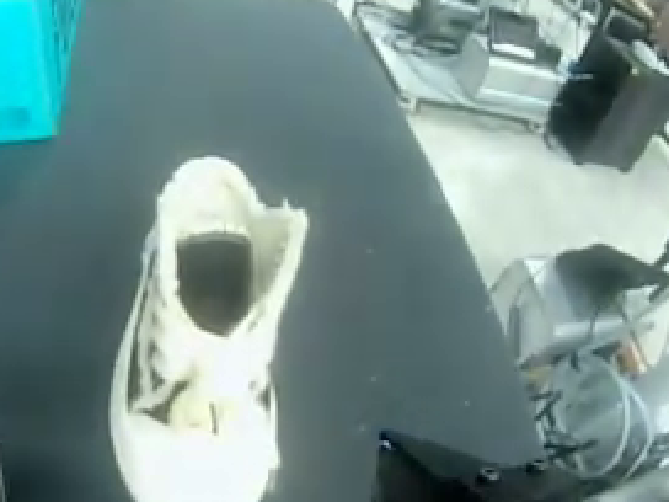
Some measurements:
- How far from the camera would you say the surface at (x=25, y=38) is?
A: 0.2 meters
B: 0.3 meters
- B
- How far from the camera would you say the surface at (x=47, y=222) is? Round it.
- 0.4 meters
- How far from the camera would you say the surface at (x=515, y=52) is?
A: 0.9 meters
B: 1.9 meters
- B
